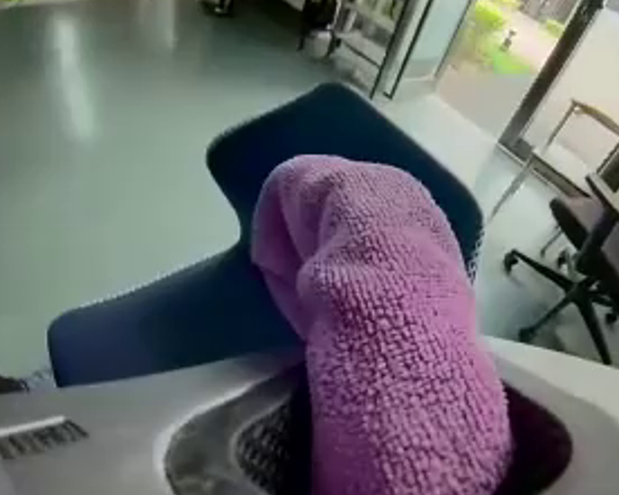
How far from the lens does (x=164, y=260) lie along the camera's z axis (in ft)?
4.299

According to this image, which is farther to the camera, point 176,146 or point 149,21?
point 149,21

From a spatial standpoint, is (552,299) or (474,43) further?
(474,43)

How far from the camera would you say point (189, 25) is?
2.443 metres

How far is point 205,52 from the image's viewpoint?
2.212m

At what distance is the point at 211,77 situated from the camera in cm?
203.3

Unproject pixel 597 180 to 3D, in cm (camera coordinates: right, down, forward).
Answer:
(91.7, -17.8, 81.5)

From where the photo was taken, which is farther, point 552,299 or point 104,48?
point 104,48

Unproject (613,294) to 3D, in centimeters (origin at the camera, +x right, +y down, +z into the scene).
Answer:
(97.5, 21.7, 84.8)

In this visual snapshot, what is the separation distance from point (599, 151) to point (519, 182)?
786 mm

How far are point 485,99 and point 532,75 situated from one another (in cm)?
42.3

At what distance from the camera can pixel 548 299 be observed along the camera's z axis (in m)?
1.313

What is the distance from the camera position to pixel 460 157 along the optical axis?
1886mm

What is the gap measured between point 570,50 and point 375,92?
131.3 cm

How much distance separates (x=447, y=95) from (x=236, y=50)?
170.4 centimetres

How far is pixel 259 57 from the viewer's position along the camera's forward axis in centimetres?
230.9

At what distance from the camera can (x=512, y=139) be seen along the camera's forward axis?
1.992m
